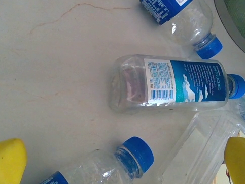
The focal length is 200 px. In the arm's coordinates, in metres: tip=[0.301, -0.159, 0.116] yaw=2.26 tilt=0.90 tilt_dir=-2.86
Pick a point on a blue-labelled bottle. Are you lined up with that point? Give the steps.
Blue-labelled bottle: at (172, 85)
Spot straight below the gripper: (75, 148)
Error right in the image: about 0.072 m
Error up in the image: about 0.052 m
Image right, in the arm's axes = (cos(yaw), sin(yaw)) = (cos(2.26), sin(2.26)) = (-0.636, 0.772)
Image up, in the arm's axes = (-sin(yaw), cos(yaw)) = (-0.772, -0.636)
Move = error right * image right + error up * image up = 0.072 * (-0.636, 0.772) + 0.052 * (-0.772, -0.636) = (-0.086, 0.023) m
New position = tip + move = (0.301, -0.159) + (-0.086, 0.023) = (0.215, -0.136) m
Distance to move = sqrt((-0.086)^2 + 0.023^2) = 0.089 m
Lined up (within 0.02 m)? 0.089 >= 0.02, so no
